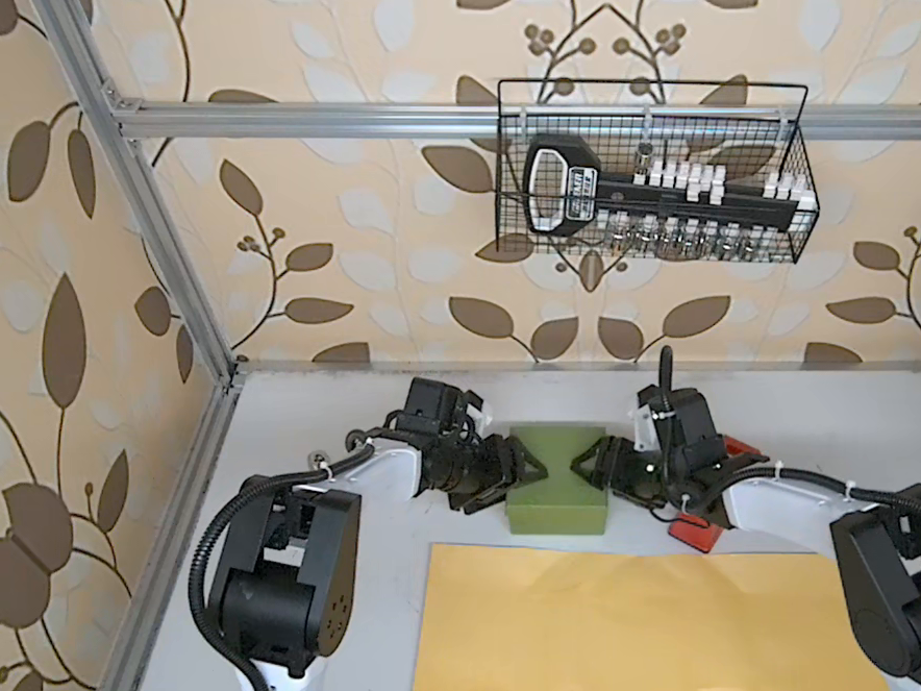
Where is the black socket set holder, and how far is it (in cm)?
(567, 188), 85.3 cm
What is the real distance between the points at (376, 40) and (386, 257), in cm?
30.0
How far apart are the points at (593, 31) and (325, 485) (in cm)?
60.3
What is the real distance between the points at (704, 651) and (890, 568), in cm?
39.3
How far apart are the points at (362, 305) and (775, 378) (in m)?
0.66
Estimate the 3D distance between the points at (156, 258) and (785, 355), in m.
0.96
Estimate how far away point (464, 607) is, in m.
0.99
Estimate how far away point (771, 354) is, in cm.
124.3
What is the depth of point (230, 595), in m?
0.57
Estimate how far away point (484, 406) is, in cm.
99.9
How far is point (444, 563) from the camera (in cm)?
100.6
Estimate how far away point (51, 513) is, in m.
0.87
